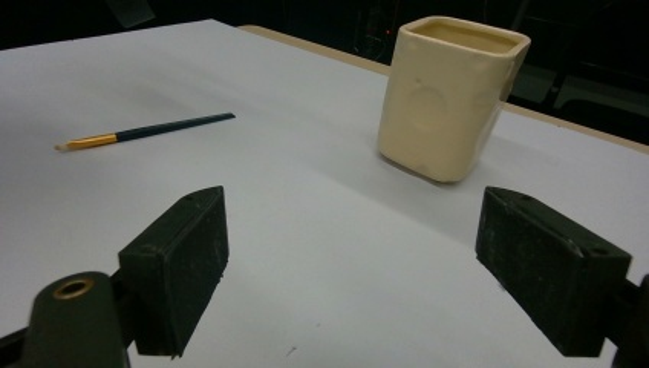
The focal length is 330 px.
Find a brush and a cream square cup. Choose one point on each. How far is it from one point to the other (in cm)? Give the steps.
Brush: at (153, 131), depth ~ 30.1 cm
Cream square cup: at (447, 98), depth ~ 23.2 cm
Gap in the image plane ~ 24.1 cm
Depth gap = 30.1 - 23.2 = 6.9 cm
Total distance = sqrt(gap in the image plane**2 + depth gap**2) = sqrt(24.1**2 + 6.9**2) = 25.1 cm
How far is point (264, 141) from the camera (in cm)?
30.9
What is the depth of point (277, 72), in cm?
44.4
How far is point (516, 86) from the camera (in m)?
1.512
